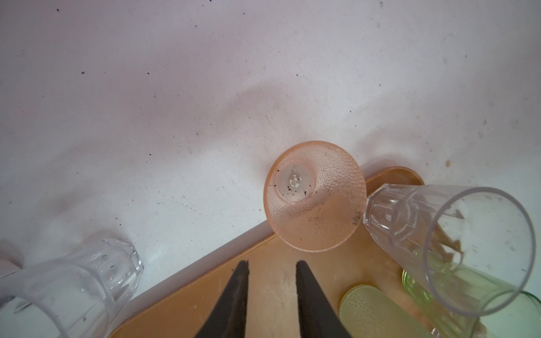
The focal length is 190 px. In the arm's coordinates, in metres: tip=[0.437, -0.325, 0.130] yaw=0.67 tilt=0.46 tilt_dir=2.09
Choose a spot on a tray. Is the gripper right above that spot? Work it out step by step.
Tray: pixel (187, 316)
Going straight down, the gripper lands at: (262, 215)
Error right in the image ≈ -0.081 m
Error up in the image ≈ -0.102 m
Image right, in the arm's axes = (cos(yaw), sin(yaw)) = (cos(0.67), sin(0.67)) = (0.784, 0.621)
Image up, in the arm's axes = (-sin(yaw), cos(yaw)) = (-0.621, 0.784)
Move = error right * image right + error up * image up = -0.081 * (0.784, 0.621) + (-0.102) * (-0.621, 0.784) = (0.000, -0.130) m
Target = tip + move = (0.437, -0.325) + (0.000, -0.130) = (0.437, -0.455) m
Length of the move = sqrt(0.000^2 + (-0.130)^2) = 0.130 m
Lined up (within 0.02 m)? 0.130 >= 0.02, so no
